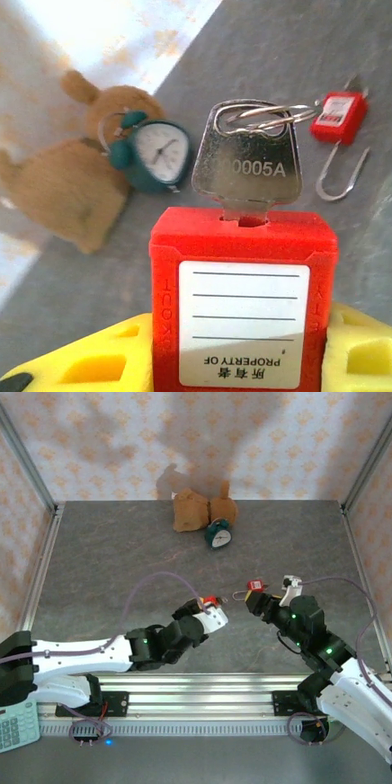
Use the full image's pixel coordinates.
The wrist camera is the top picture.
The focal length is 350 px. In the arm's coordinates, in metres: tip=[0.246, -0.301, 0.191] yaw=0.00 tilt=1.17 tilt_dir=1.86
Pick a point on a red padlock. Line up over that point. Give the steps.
Red padlock: at (241, 304)
Going straight down, the gripper lands at: (240, 327)
Offset right in the picture ≈ 0.014 m
Offset up in the picture ≈ -0.002 m
Picture right, in the arm's axes = (cos(yaw), sin(yaw)) = (cos(0.00), sin(0.00)) = (1.000, 0.000)
Picture up, in the arm's axes = (-sin(yaw), cos(yaw)) = (0.000, 1.000)
Move = offset right · picture right + offset up · picture up = 0.014 · (1.000, 0.000) + (-0.002) · (0.000, 1.000) = (0.014, -0.002) m
New position = tip + move = (0.246, -0.301) + (0.014, -0.002) = (0.260, -0.303) m
Distance to move = √(0.014² + (-0.002)²) = 0.014 m
Lined up already (within 0.02 m)? 0.014 < 0.02, so yes
